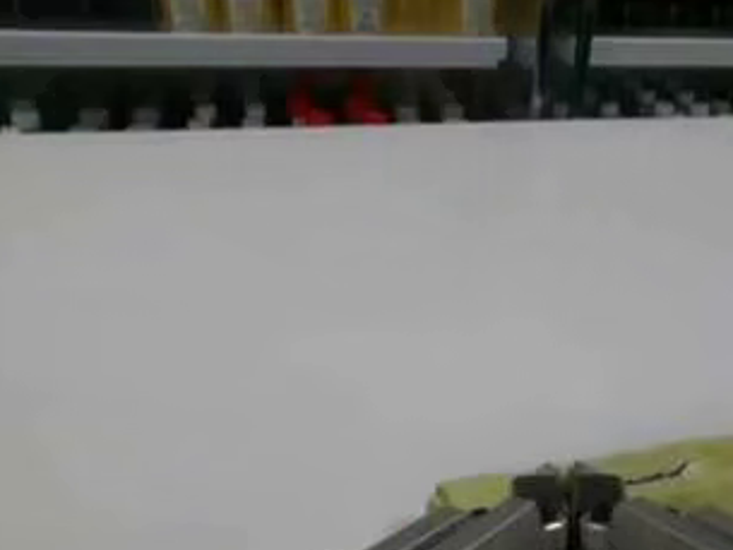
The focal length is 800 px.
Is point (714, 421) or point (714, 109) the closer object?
point (714, 421)

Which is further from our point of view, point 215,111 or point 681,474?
point 215,111

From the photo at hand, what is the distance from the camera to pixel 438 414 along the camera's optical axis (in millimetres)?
315

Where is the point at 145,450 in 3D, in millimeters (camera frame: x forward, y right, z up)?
(302, -77, -63)

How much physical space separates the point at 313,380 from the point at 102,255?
14.7 cm

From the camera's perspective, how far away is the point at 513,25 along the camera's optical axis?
3.413 ft

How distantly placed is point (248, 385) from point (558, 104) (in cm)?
80.5

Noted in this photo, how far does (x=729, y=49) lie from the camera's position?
1.09 m

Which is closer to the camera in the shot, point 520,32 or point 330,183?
point 330,183

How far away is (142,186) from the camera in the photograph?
488 millimetres

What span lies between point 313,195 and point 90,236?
4.75 inches

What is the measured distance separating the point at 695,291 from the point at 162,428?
262 millimetres

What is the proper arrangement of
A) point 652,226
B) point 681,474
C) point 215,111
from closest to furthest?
point 681,474, point 652,226, point 215,111

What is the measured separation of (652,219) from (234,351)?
0.853ft

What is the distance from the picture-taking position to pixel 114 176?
0.50m

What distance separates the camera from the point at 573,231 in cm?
44.7

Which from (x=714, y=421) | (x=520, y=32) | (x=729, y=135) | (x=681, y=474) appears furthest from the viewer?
(x=520, y=32)

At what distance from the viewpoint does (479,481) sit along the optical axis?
0.27m

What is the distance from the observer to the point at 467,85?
4.114ft

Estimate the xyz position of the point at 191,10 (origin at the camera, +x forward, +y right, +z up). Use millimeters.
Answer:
(1020, -205, 319)

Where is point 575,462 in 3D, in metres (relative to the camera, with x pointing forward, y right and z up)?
(0.280, 0.076, -0.069)

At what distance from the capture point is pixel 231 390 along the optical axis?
1.082ft

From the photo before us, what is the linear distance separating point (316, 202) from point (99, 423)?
0.20 m
